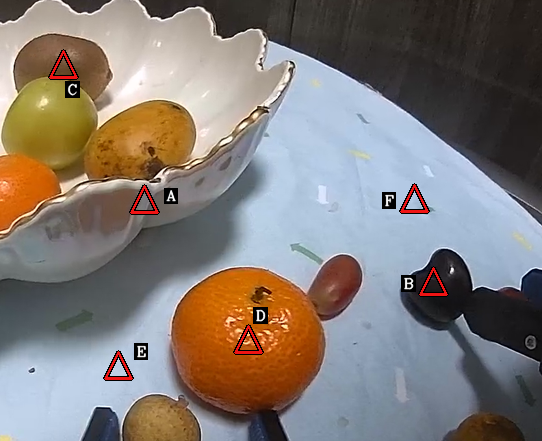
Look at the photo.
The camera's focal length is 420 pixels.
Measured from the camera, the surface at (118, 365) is 13 centimeters away.
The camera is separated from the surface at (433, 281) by 16 centimeters.
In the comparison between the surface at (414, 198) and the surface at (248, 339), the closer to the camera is the surface at (248, 339).
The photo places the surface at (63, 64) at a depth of 22 centimeters.
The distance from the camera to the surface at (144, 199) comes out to 11 centimeters.
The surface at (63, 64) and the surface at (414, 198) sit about 22 centimeters from each other.
